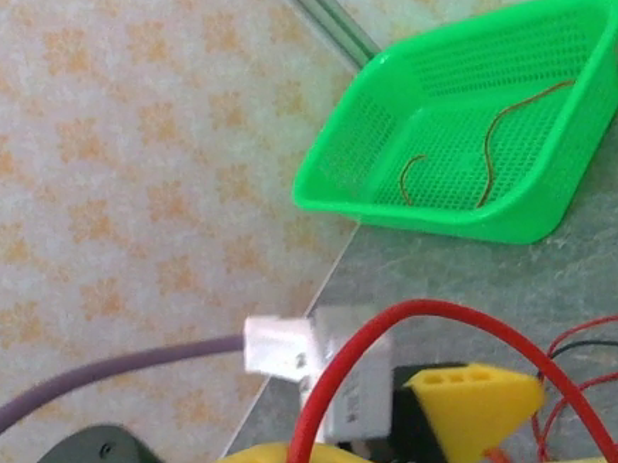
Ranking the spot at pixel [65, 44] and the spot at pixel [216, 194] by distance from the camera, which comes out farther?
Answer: The spot at pixel [216, 194]
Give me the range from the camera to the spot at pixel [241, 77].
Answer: About 0.730 meters
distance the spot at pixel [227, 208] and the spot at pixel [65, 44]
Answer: About 0.267 meters
